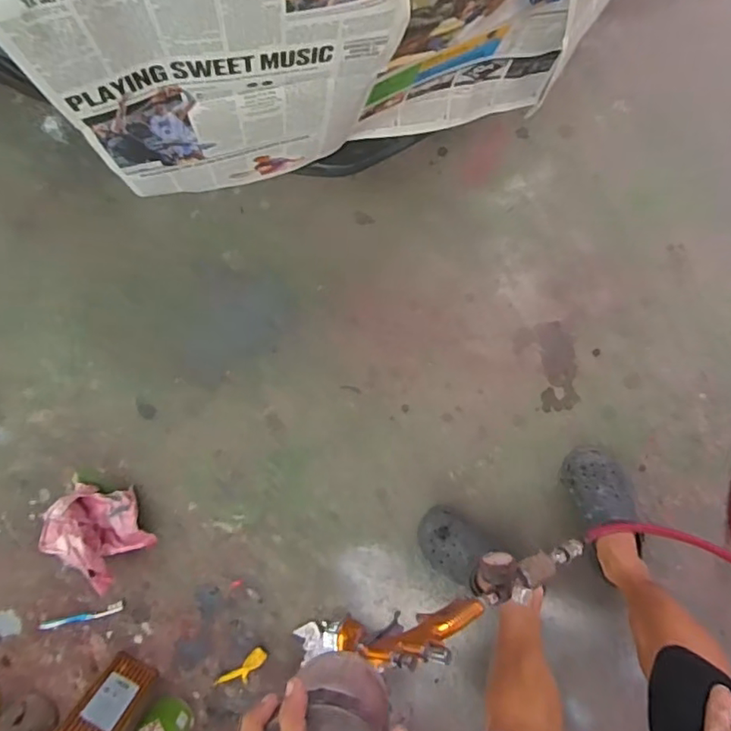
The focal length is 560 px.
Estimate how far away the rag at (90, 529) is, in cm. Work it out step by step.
Edges: (132, 487), (64, 565)
True size ~ 21.8 cm
Size in the image = sqrt((132 - 64)**2 + (565 - 487)**2) = 103 px
Depth = focal length * true size / size in the image = 560 * 21.8 / 103 = 118.5 cm
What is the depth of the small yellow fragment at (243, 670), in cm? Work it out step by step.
Edges: (217, 685), (264, 647)
True size ~ 13.1 cm
Size in the image = sqrt((264 - 217)**2 + (685 - 647)**2) = 60 px
Depth = focal length * true size / size in the image = 560 * 13.1 / 60 = 122.3 cm
